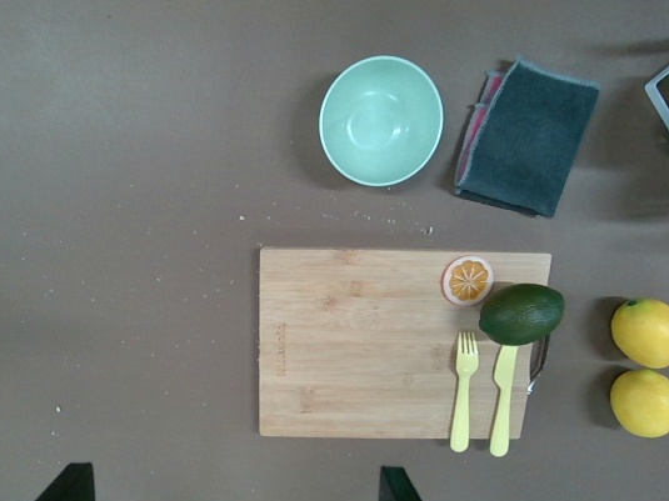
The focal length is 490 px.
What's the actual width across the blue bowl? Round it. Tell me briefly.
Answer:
Edge to edge, the blue bowl spans 12 centimetres.
